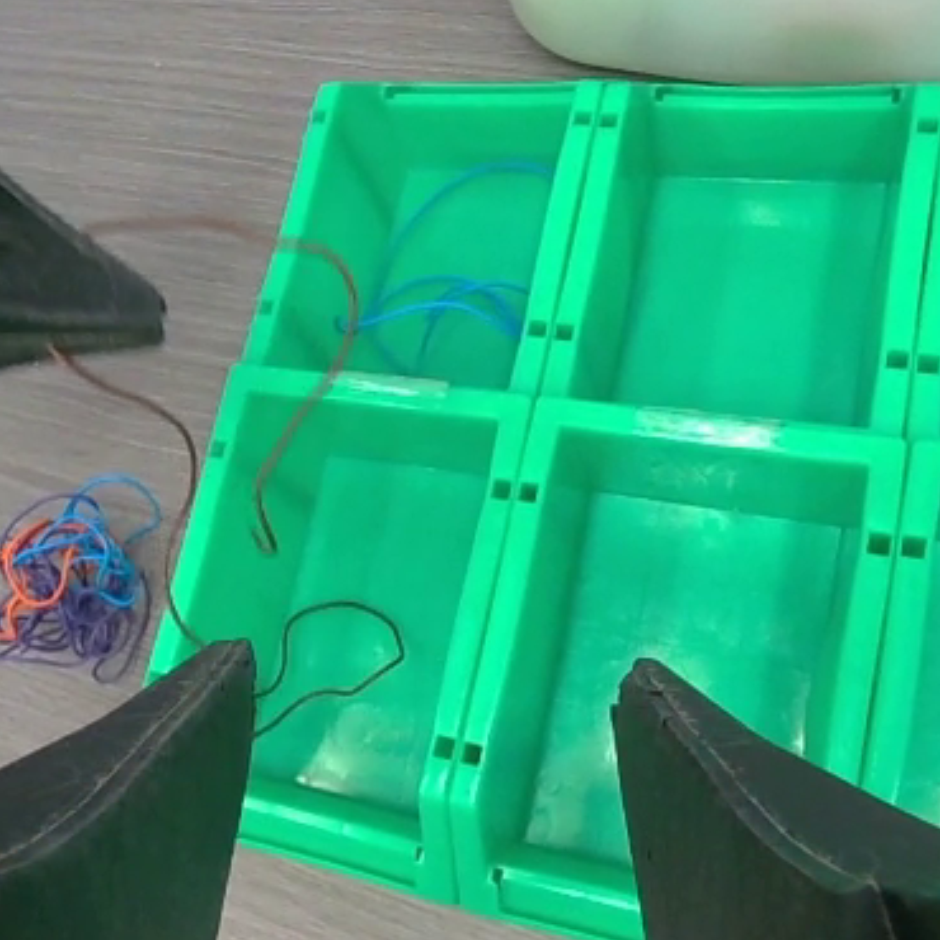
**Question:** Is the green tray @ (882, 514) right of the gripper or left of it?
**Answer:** Right.

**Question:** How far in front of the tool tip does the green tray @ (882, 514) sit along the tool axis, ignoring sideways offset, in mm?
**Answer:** About 124mm.

